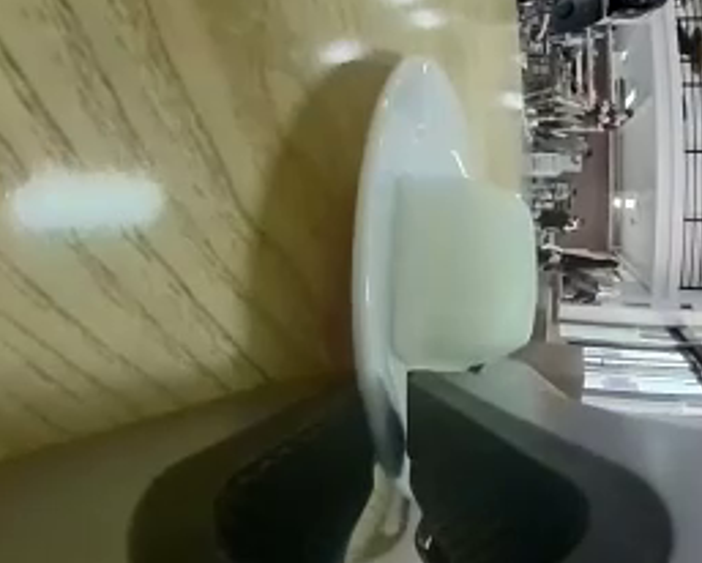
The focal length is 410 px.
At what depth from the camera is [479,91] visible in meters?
0.25

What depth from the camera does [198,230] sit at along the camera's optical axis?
0.232 ft

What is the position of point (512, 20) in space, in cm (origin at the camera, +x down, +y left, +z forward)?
(-25.8, -16.2, 33.7)

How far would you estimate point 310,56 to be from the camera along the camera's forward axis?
0.09 meters

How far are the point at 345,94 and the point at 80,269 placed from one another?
9.0 centimetres

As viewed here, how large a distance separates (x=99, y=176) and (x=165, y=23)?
26 millimetres

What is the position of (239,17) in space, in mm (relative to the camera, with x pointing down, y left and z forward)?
(-48, 23, 66)

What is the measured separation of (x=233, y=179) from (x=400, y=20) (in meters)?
0.10

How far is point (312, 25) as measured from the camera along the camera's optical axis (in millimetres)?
86

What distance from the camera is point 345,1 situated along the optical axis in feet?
0.31

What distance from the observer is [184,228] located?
0.07 meters

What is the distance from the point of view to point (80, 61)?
0.146 feet

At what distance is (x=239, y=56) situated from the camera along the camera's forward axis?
0.07 metres

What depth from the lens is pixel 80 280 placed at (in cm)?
5.3

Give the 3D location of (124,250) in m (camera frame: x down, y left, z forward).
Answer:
(-0.004, 0.040, 0.069)
